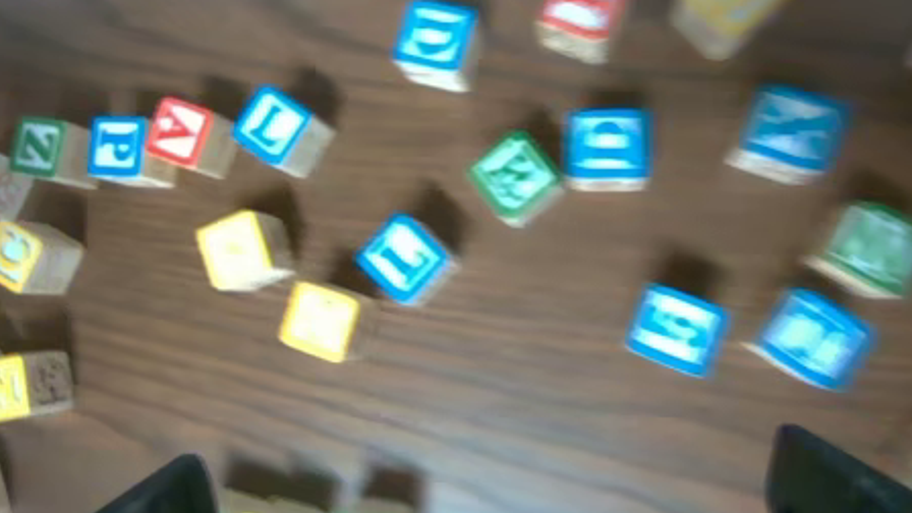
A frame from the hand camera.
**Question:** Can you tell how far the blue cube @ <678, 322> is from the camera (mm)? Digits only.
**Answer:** 273

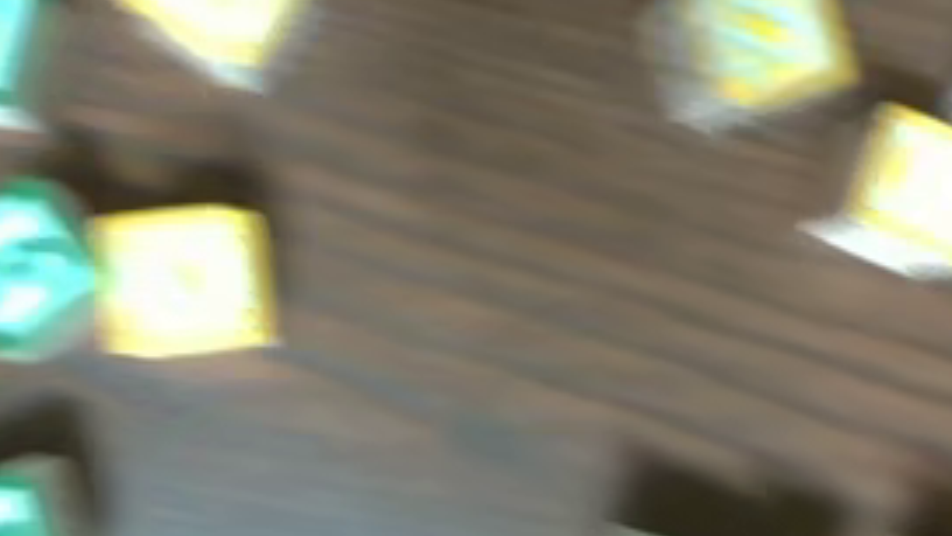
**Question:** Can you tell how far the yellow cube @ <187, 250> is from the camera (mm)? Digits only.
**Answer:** 249

